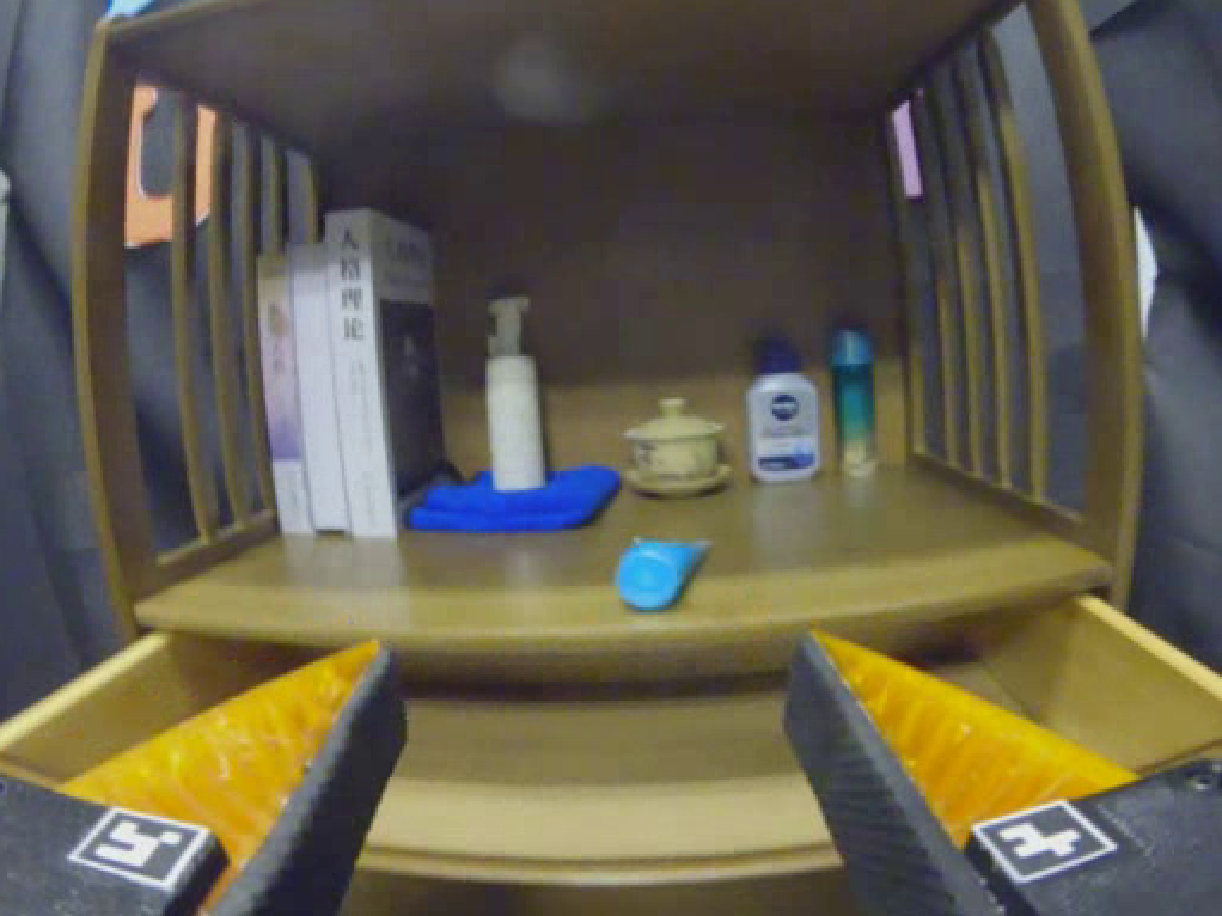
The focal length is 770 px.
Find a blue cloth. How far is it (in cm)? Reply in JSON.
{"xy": [469, 508], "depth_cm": 53.7}
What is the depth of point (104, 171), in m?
0.357
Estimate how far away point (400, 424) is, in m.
0.569
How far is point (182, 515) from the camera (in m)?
1.009
